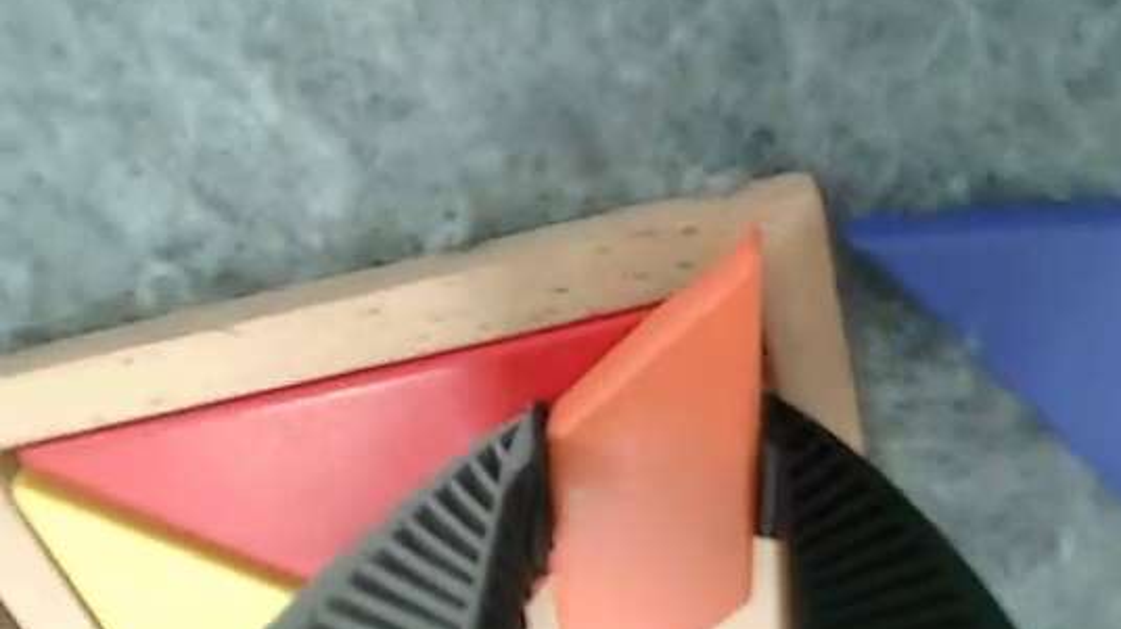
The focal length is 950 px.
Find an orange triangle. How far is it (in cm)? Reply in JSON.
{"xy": [657, 533], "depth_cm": 12.0}
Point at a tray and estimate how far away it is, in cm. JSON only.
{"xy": [417, 312], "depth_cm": 11.1}
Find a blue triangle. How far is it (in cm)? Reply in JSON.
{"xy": [1086, 312], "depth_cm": 10.5}
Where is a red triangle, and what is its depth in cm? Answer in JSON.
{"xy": [314, 456], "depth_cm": 12.3}
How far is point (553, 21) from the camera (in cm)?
9.7
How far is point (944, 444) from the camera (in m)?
0.12
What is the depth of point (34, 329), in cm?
12.3
